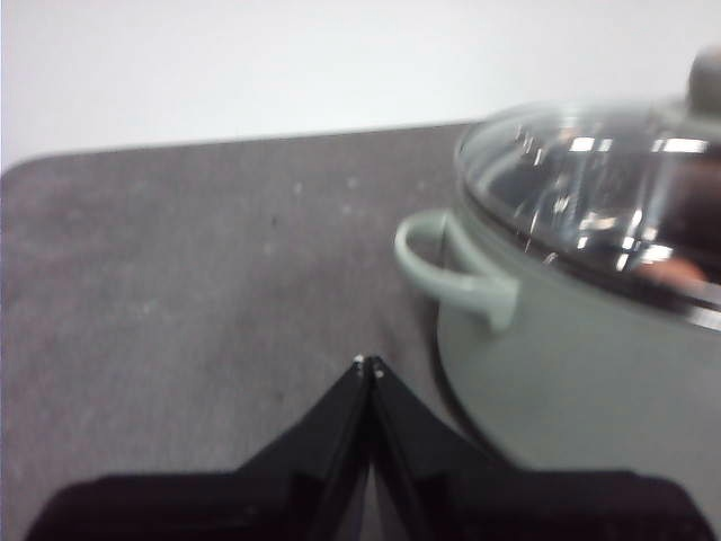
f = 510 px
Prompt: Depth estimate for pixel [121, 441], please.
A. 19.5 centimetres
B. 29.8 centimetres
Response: B

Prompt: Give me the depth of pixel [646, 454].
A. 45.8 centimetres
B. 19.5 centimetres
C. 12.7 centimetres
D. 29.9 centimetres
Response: B

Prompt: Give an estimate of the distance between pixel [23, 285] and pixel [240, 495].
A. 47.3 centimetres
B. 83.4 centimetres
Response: A

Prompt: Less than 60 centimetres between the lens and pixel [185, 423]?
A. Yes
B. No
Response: A

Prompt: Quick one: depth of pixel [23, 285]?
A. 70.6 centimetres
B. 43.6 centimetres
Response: B

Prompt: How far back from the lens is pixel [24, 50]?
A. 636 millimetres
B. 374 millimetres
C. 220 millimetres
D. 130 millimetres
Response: A

